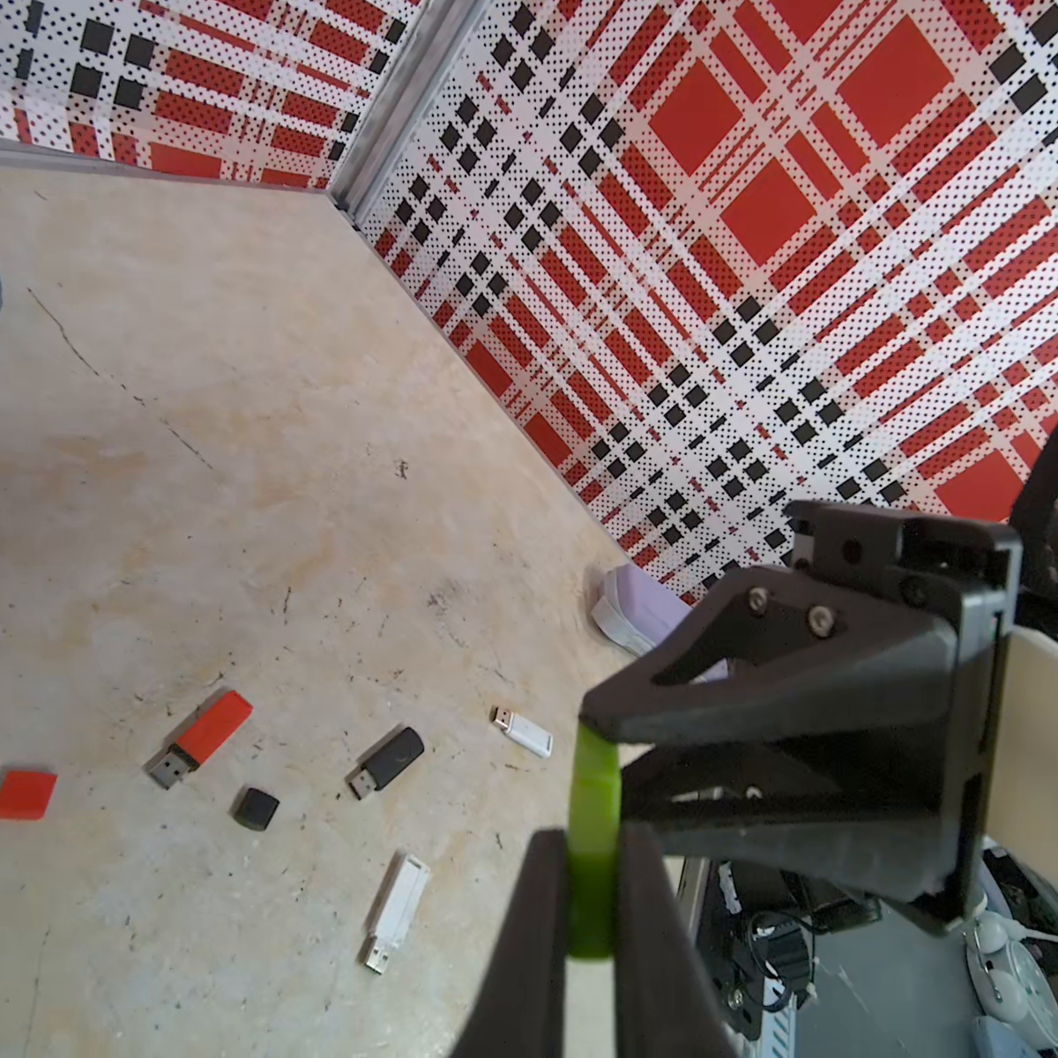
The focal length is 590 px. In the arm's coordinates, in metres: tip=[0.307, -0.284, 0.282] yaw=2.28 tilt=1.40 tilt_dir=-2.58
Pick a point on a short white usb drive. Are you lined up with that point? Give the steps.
Short white usb drive: at (504, 718)
Going straight down, the gripper lands at: (588, 858)
Error right in the picture ≈ 0.148 m (measured in the arm's xy plane; from this camera angle, the point appears left of the landing spot)
Error up in the picture ≈ 0.218 m
Picture right, in the arm's axes = (cos(yaw), sin(yaw)) = (cos(2.28), sin(2.28)) = (-0.651, 0.759)
Picture up, in the arm's axes = (-sin(yaw), cos(yaw)) = (-0.759, -0.651)
Move = error right × picture right + error up × picture up = 0.148 × (-0.651, 0.759) + 0.218 × (-0.759, -0.651) = (-0.262, -0.030) m
Target = tip + move = (0.307, -0.284) + (-0.262, -0.030) = (0.045, -0.314) m
Distance to move = √((-0.262)² + (-0.030)²) = 0.264 m
Lined up (within 0.02 m)? 0.264 ≥ 0.02, so no
